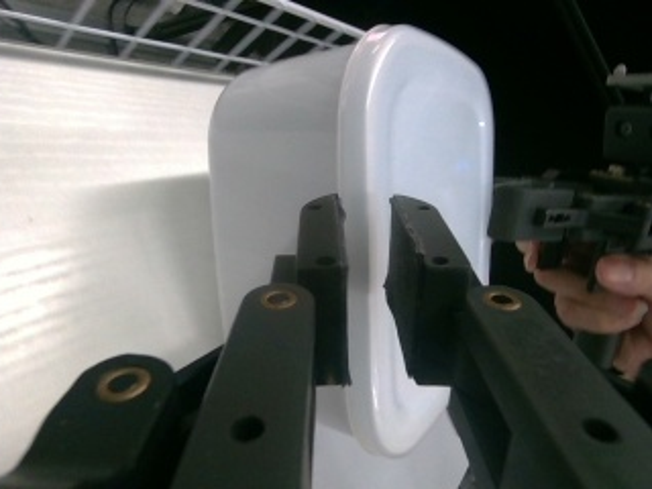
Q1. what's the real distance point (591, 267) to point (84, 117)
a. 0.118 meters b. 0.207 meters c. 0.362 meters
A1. c

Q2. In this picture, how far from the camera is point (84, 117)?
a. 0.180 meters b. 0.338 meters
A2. b

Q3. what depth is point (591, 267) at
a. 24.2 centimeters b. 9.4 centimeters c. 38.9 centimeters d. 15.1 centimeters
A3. a

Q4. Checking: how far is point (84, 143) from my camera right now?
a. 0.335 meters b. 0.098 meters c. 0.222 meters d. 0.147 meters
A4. a

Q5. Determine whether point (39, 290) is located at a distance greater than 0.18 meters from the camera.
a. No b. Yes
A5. b

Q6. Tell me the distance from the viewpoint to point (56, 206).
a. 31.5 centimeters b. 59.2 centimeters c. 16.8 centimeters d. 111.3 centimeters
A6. a

